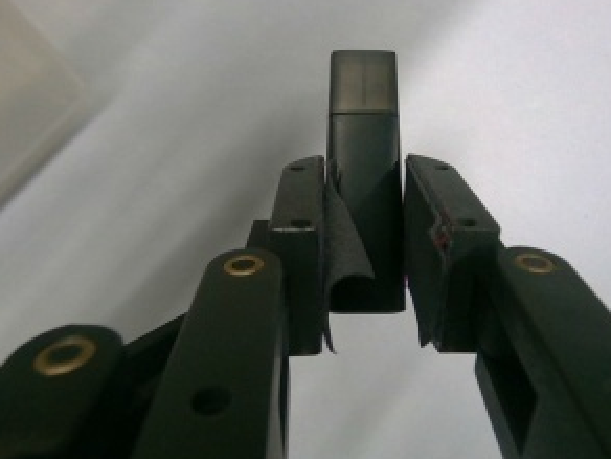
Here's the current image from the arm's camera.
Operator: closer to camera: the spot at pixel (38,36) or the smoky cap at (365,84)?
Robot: The smoky cap at (365,84)
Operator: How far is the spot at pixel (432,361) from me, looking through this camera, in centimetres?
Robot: ~15.1 cm
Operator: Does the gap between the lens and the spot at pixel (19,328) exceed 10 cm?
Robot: Yes
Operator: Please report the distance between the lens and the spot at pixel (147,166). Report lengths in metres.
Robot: ~0.160 m
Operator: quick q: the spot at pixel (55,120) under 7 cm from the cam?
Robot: No
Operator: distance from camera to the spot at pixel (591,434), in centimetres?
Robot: ~4.5 cm
